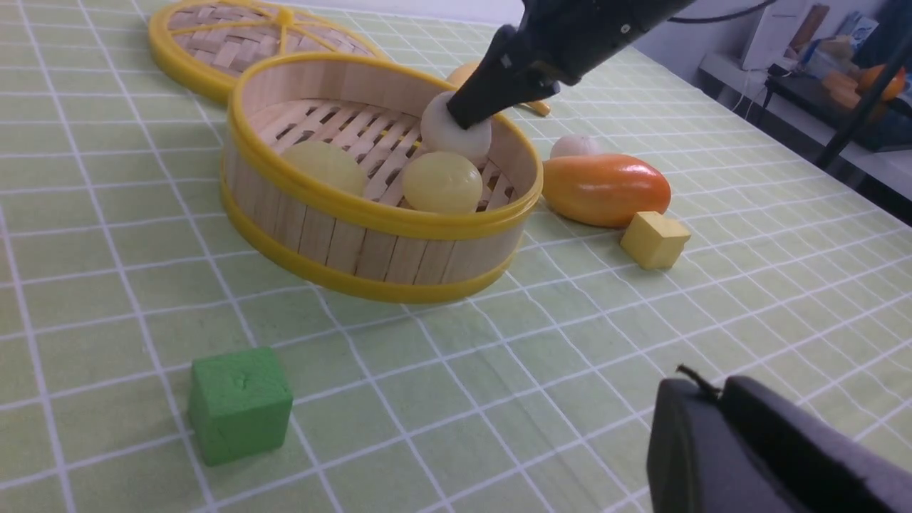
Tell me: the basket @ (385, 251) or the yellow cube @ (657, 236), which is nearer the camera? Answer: the basket
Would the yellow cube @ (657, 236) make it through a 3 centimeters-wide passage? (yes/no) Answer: no
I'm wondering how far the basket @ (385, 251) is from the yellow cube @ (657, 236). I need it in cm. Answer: 24.6 centimeters
